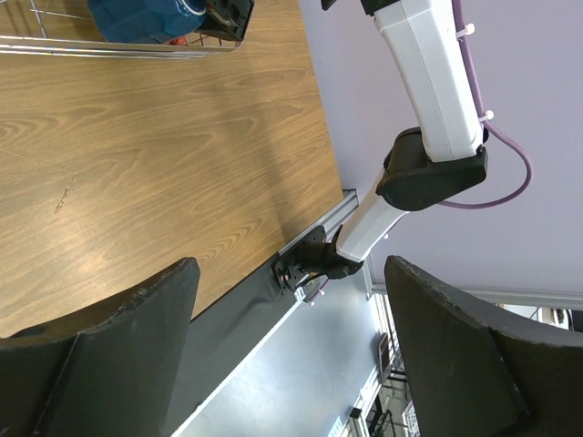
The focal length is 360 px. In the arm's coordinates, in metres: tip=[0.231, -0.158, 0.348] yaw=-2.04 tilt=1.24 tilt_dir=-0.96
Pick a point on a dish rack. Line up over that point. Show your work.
Dish rack: at (59, 27)
Where the gripper would land: (17, 262)
Error right in the picture ≈ 0.021 m
Error up in the picture ≈ 0.262 m
Picture right, in the arm's axes = (cos(yaw), sin(yaw)) = (cos(-2.04), sin(-2.04)) = (-0.452, -0.892)
Picture up, in the arm's axes = (-sin(yaw), cos(yaw)) = (0.892, -0.452)
Move = error right × picture right + error up × picture up = 0.021 × (-0.452, -0.892) + 0.262 × (0.892, -0.452) = (0.224, -0.137) m
Target = tip + move = (0.231, -0.158) + (0.224, -0.137) = (0.455, -0.295) m
Length of the move = √(0.224² + (-0.137)²) = 0.263 m
Lined up to begin with (within 0.02 m)? 0.263 ≥ 0.02, so no
